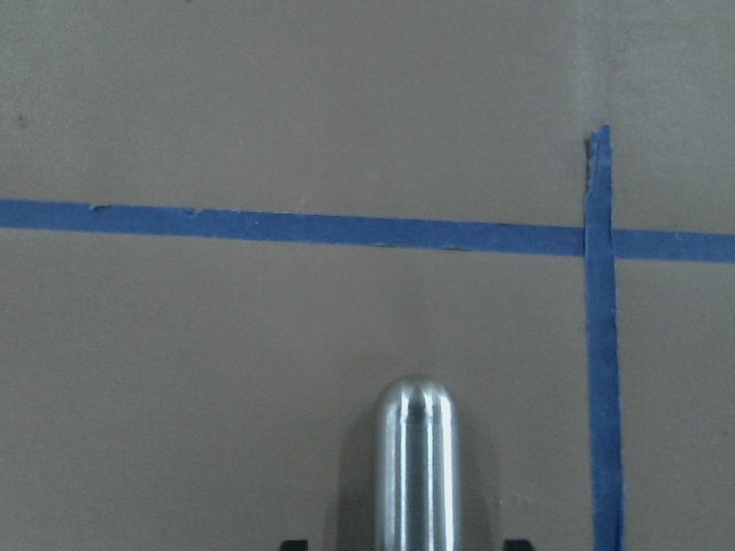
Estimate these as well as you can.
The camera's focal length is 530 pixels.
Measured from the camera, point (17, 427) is 166 mm away.
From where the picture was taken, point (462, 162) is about 181 mm away.
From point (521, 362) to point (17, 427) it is 159 mm.
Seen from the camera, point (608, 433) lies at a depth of 166 mm.
